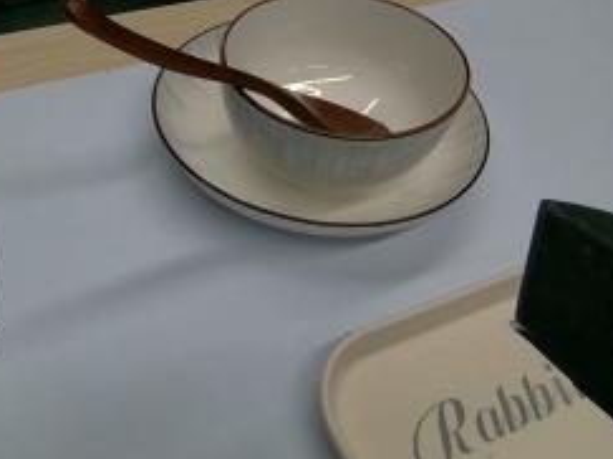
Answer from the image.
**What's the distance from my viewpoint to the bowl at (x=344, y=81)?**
approx. 12.0in

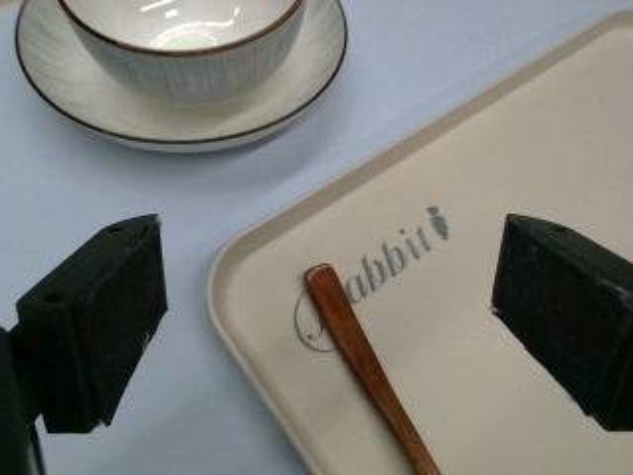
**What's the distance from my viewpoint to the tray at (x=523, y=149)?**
approx. 10.2in

